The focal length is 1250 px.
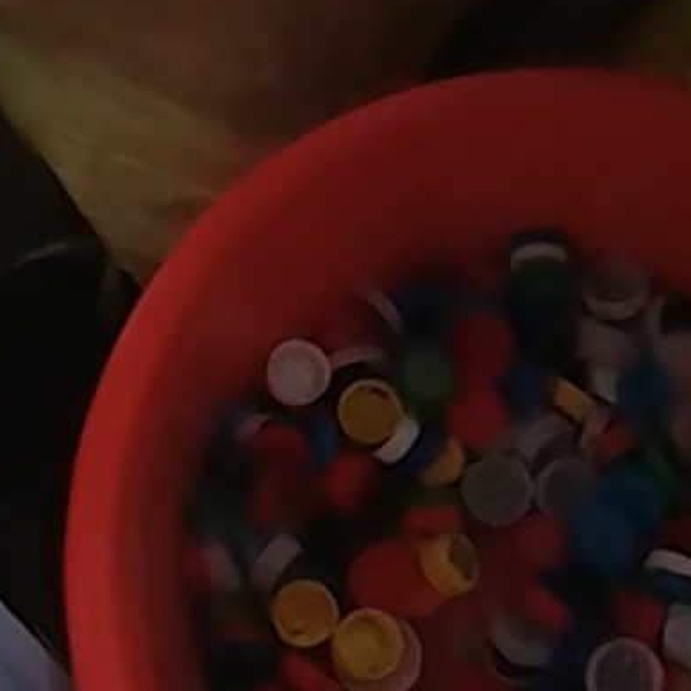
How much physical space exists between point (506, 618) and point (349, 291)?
0.170 meters

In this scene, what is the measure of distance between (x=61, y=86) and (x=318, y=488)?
33.1 centimetres

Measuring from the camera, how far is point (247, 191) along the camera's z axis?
0.505 meters

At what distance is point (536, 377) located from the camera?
1.988 feet

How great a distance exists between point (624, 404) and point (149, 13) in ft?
1.002

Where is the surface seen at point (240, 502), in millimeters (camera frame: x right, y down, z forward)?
(-50, 74, 587)

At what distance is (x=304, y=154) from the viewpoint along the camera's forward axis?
0.512 metres

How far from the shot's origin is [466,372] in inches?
23.10

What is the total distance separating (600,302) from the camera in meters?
0.618

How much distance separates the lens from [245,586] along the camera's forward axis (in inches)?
22.84

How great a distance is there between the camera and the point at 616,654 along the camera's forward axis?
1.873 ft

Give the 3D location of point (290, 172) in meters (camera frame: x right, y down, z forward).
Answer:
(-0.023, -0.071, 0.510)

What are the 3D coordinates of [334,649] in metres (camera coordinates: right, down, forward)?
(-0.006, 0.138, 0.576)

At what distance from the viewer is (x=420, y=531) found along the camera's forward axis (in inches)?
23.31

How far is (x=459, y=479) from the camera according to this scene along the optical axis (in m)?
0.604
